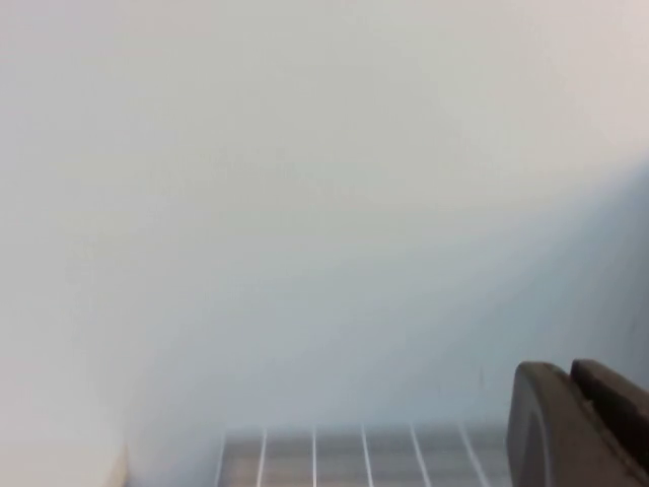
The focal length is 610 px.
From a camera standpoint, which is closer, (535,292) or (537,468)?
(537,468)

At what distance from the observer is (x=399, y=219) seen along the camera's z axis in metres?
0.60

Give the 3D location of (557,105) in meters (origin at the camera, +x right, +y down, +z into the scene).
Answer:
(0.220, -0.142, 0.578)

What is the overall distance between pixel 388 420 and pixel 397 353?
0.241 feet

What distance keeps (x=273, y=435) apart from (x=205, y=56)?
0.38m

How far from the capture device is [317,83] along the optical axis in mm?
558

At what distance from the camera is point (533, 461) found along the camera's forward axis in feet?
0.32

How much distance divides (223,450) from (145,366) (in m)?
0.12

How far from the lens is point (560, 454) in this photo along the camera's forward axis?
79mm

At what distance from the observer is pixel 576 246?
2.013ft

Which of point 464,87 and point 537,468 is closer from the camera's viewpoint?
point 537,468

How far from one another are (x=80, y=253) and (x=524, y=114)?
17.13 inches

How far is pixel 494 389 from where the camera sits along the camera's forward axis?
2.106 ft

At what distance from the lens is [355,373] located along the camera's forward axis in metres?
0.63

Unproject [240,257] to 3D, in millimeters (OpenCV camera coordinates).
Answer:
(-77, 0, 592)

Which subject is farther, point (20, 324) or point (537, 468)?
point (20, 324)

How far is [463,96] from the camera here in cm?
57.1

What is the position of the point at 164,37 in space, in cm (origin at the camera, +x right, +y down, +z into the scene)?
(-13.5, -19.1, 53.7)

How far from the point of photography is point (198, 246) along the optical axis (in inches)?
23.08

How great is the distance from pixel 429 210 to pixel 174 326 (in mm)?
272
